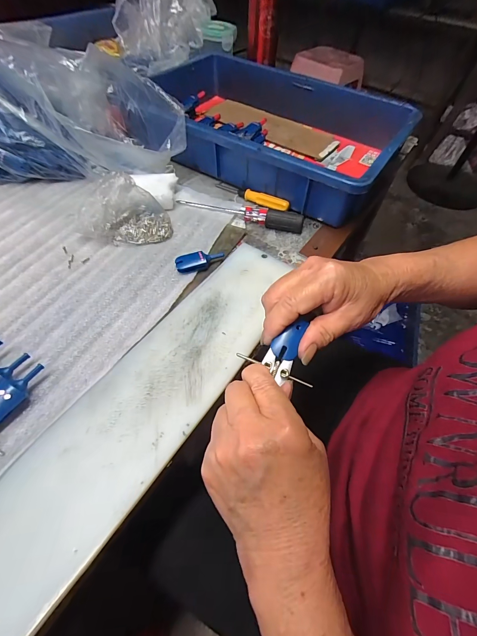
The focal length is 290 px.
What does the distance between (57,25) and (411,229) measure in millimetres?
1605

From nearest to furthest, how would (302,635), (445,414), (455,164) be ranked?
(302,635) < (445,414) < (455,164)

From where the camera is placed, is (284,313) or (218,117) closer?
(284,313)

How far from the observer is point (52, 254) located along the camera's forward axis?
351 millimetres

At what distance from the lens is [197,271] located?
0.342 m

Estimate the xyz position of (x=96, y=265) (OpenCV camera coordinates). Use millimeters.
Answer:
(-167, -61, 345)

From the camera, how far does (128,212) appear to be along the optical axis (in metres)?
0.365

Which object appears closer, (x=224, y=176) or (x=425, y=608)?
(x=425, y=608)

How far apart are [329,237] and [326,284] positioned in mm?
218

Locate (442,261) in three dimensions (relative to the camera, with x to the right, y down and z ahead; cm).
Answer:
(17.9, -5.0, 24.7)

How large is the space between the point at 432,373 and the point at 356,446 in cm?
10.7

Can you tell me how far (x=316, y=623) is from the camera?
0.134 meters

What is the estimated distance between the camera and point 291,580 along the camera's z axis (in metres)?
0.143

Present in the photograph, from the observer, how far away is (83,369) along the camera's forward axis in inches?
10.51

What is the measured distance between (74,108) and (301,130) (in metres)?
0.388

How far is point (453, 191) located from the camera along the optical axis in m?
1.738

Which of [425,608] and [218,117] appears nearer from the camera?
[425,608]

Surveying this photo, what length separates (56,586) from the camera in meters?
0.177

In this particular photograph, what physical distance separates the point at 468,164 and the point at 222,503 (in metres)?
2.525

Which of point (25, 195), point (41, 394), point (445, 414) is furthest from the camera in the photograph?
point (25, 195)

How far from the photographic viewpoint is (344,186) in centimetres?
33.4

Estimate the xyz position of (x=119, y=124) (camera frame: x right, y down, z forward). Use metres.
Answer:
(-0.184, -0.302, 0.458)

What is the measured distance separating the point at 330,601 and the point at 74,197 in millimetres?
495
